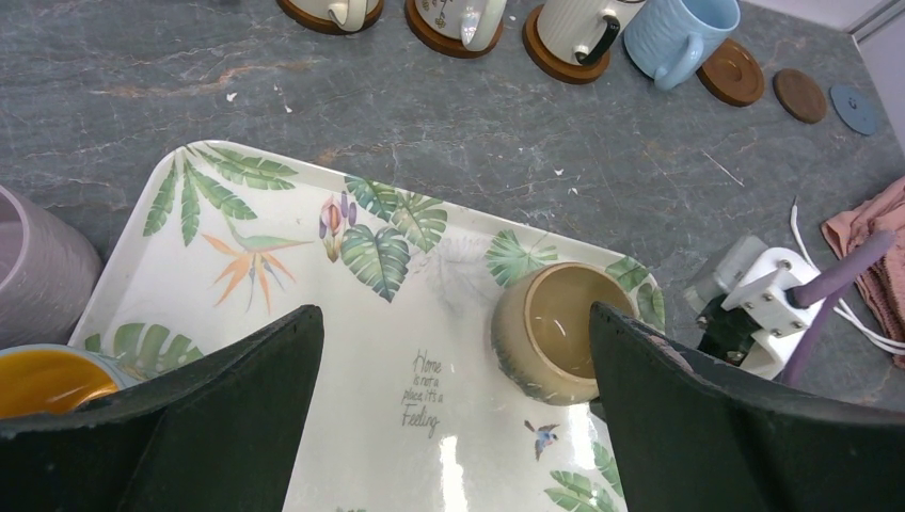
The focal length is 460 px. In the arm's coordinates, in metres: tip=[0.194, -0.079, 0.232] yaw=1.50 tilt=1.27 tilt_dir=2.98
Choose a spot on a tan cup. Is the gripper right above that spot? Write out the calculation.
Tan cup: pixel (541, 314)
Where the gripper would land: (372, 386)
Error right in the image ≈ 0.124 m
Error up in the image ≈ 0.056 m
Image right, in the arm's axes = (cos(yaw), sin(yaw)) = (cos(1.50), sin(1.50)) = (0.071, 0.997)
Image up, in the arm's axes = (-sin(yaw), cos(yaw)) = (-0.997, 0.071)
Move = error right × image right + error up × image up = 0.124 × (0.071, 0.997) + 0.056 × (-0.997, 0.071) = (-0.047, 0.128) m
Target = tip + move = (0.194, -0.079) + (-0.047, 0.128) = (0.147, 0.049) m
Length of the move = √((-0.047)² + 0.128²) = 0.136 m
Lined up (within 0.02 m)? 0.136 ≥ 0.02, so no
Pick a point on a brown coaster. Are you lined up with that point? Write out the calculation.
Brown coaster: pixel (570, 74)
Where the gripper would land: (372, 386)
Error right in the image ≈ 0.195 m
Error up in the image ≈ 0.344 m
Image right, in the arm's axes = (cos(yaw), sin(yaw)) = (cos(1.50), sin(1.50)) = (0.071, 0.997)
Image up, in the arm's axes = (-sin(yaw), cos(yaw)) = (-0.997, 0.071)
Move = error right × image right + error up × image up = 0.195 × (0.071, 0.997) + 0.344 × (-0.997, 0.071) = (-0.329, 0.219) m
Target = tip + move = (0.194, -0.079) + (-0.329, 0.219) = (-0.135, 0.140) m
Length of the move = √((-0.329)² + 0.219²) = 0.395 m
Lined up (within 0.02 m)? 0.395 ≥ 0.02, so no
